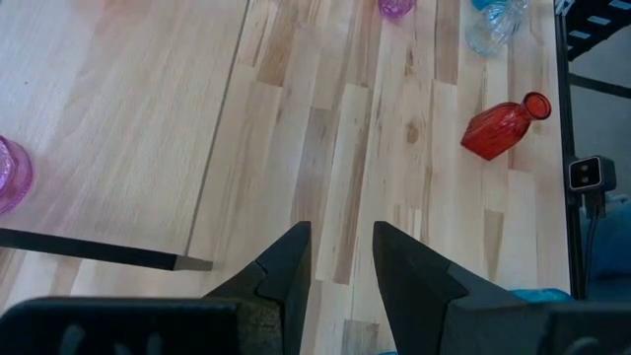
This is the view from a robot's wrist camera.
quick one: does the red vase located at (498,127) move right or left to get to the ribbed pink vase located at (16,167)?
Left.
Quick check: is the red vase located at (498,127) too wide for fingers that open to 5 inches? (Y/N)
N.
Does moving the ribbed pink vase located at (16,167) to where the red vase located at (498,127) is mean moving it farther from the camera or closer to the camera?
Farther.
